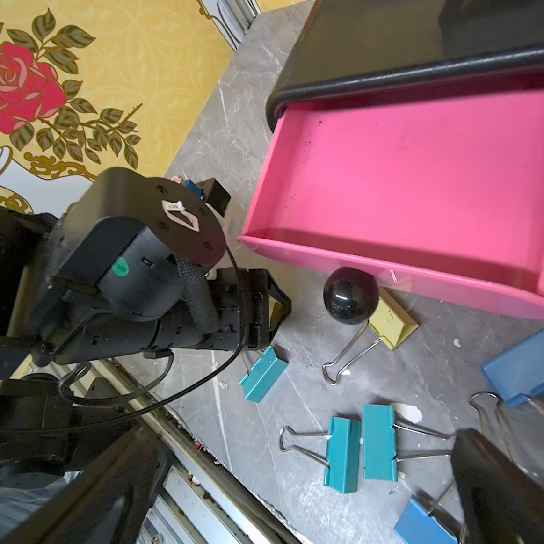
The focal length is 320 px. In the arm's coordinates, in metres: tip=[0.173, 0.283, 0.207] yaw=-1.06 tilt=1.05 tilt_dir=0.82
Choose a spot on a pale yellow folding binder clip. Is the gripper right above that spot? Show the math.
Pale yellow folding binder clip: pixel (392, 322)
Going straight down, the gripper lands at: (419, 452)
Offset right in the picture ≈ -0.003 m
Offset up in the picture ≈ 0.093 m
Picture right, in the arm's axes = (cos(yaw), sin(yaw)) = (cos(-1.06), sin(-1.06)) = (0.489, -0.872)
Picture up, in the arm's axes = (-sin(yaw), cos(yaw)) = (0.872, 0.489)
Move = offset right × picture right + offset up × picture up = -0.003 × (0.489, -0.872) + 0.093 × (0.872, 0.489) = (0.080, 0.048) m
Target = tip + move = (0.173, 0.283) + (0.080, 0.048) = (0.253, 0.331) m
Distance to move = √(0.080² + 0.048²) = 0.093 m
Lined up (within 0.02 m)? 0.093 ≥ 0.02, so no
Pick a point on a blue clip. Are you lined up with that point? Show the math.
Blue clip: pixel (264, 373)
Going straight down, the gripper lands at: (419, 452)
Offset right in the picture ≈ -0.137 m
Offset up in the picture ≈ 0.064 m
Picture right, in the arm's axes = (cos(yaw), sin(yaw)) = (cos(-1.06), sin(-1.06)) = (0.489, -0.872)
Picture up, in the arm's axes = (-sin(yaw), cos(yaw)) = (0.872, 0.489)
Move = offset right × picture right + offset up × picture up = -0.137 × (0.489, -0.872) + 0.064 × (0.872, 0.489) = (-0.011, 0.151) m
Target = tip + move = (0.173, 0.283) + (-0.011, 0.151) = (0.162, 0.434) m
Distance to move = √((-0.011)² + 0.151²) = 0.151 m
Lined up (within 0.02 m)? 0.151 ≥ 0.02, so no
